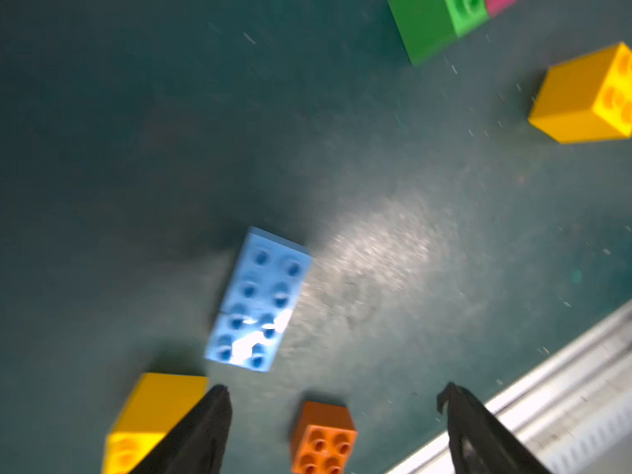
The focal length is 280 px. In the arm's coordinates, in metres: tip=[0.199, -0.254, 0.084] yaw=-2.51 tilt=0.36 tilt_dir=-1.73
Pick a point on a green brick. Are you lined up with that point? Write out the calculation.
Green brick: pixel (432, 22)
Spot straight below the gripper: (305, 312)
Error right in the image ~ 0.055 m
Error up in the image ~ 0.132 m
Image right, in the arm's axes = (cos(yaw), sin(yaw)) = (cos(-2.51), sin(-2.51)) = (-0.807, -0.590)
Image up, in the arm's axes = (-sin(yaw), cos(yaw)) = (0.590, -0.807)
Move = error right * image right + error up * image up = 0.055 * (-0.807, -0.590) + 0.132 * (0.590, -0.807) = (0.033, -0.139) m
Goal = tip + move = (0.199, -0.254) + (0.033, -0.139) = (0.232, -0.393) m
Distance to move = sqrt(0.033**2 + (-0.139)**2) = 0.143 m
Lined up (within 0.02 m)? 0.143 >= 0.02, so no
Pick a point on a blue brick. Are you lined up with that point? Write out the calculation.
Blue brick: pixel (261, 296)
Spot straight below the gripper: (305, 312)
Error right in the image ~ -0.023 m
Error up in the image ~ 0.017 m
Image right, in the arm's axes = (cos(yaw), sin(yaw)) = (cos(-2.51), sin(-2.51)) = (-0.807, -0.590)
Image up, in the arm's axes = (-sin(yaw), cos(yaw)) = (0.590, -0.807)
Move = error right * image right + error up * image up = -0.023 * (-0.807, -0.590) + 0.017 * (0.590, -0.807) = (0.029, 0.000) m
Goal = tip + move = (0.199, -0.254) + (0.029, 0.000) = (0.228, -0.254) m
Distance to move = sqrt(0.029**2 + 0.000**2) = 0.029 m
Lined up (within 0.02 m)? 0.029 >= 0.02, so no
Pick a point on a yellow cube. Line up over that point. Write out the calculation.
Yellow cube: pixel (597, 90)
Spot straight below the gripper: (305, 312)
Error right in the image ~ 0.142 m
Error up in the image ~ 0.109 m
Image right, in the arm's axes = (cos(yaw), sin(yaw)) = (cos(-2.51), sin(-2.51)) = (-0.807, -0.590)
Image up, in the arm's axes = (-sin(yaw), cos(yaw)) = (0.590, -0.807)
Move = error right * image right + error up * image up = 0.142 * (-0.807, -0.590) + 0.109 * (0.590, -0.807) = (-0.050, -0.172) m
Goal = tip + move = (0.199, -0.254) + (-0.050, -0.172) = (0.149, -0.426) m
Distance to move = sqrt((-0.050)**2 + (-0.172)**2) = 0.179 m
Lined up to begin with (within 0.02 m)? 0.179 >= 0.02, so no
